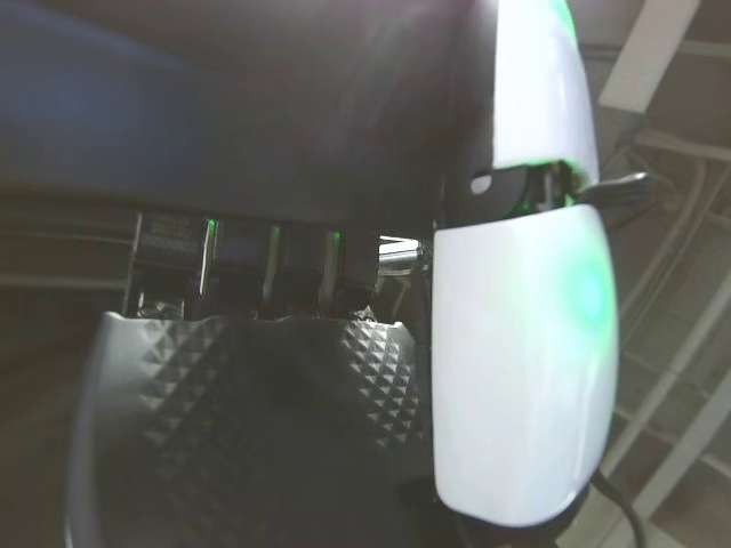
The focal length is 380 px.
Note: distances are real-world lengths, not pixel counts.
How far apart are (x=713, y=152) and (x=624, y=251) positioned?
0.493 metres

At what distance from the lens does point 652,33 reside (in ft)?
4.383

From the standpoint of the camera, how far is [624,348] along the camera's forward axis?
6.007 ft

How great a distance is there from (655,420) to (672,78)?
146.9 centimetres

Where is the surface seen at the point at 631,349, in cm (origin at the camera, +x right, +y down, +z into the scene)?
(123.0, 23.5, 182.1)

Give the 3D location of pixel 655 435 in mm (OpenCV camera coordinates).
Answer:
(1304, 631, 1747)

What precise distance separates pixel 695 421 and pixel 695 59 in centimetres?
148.5

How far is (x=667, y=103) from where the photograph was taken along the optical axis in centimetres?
145.6

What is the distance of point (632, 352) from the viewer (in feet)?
5.971

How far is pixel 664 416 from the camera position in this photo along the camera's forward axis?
5.635ft

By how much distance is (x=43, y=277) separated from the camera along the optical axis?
0.465 meters

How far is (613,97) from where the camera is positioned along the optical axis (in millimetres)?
1423

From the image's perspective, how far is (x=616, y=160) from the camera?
5.278 feet

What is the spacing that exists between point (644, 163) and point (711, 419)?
1.142 metres

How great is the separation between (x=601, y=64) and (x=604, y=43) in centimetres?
7.9

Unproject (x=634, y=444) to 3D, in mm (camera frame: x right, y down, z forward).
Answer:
(1243, 694, 1804)

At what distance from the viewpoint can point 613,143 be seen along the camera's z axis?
1.591m

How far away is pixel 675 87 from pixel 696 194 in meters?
0.435
